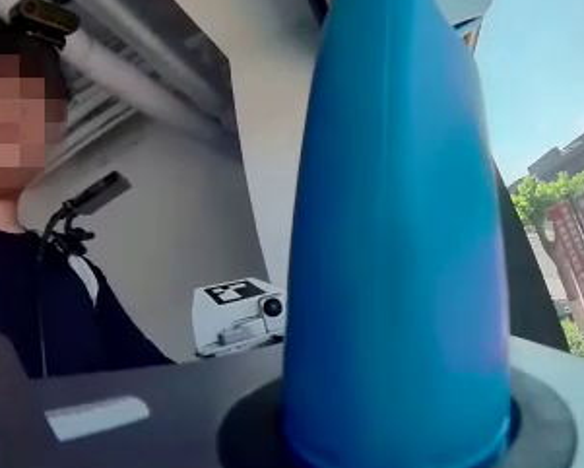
Measure the straight-line distance from the spot at <286, 33> to the spot at <280, 224>. Give it in centimeters. Number only. -> 45.9
what is distance of the spot at <286, 33> to the camera
Give it in centimeters. Number only. -> 64.0
Depth to the spot at <212, 338>, please. Give it in centimeters. Number only. -> 26.9
How far into the scene is the spot at <272, 166>, counting from the camera (centimeters)? Number only. -> 62.1
